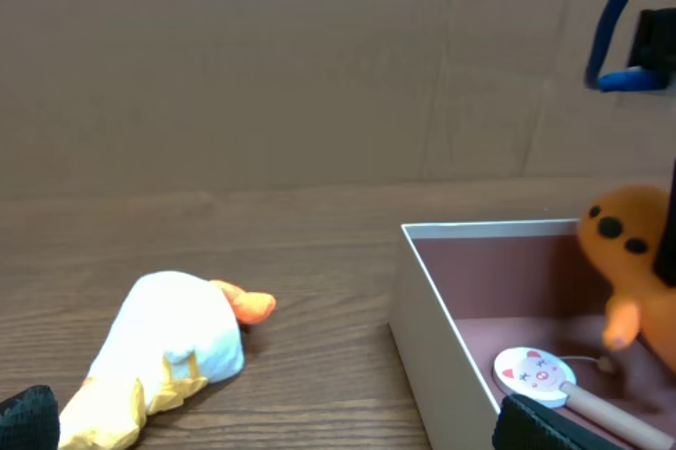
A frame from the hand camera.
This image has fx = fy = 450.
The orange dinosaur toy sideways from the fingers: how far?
Something like 224 millimetres right.
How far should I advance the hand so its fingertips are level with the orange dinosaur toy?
Approx. 141 millimetres.
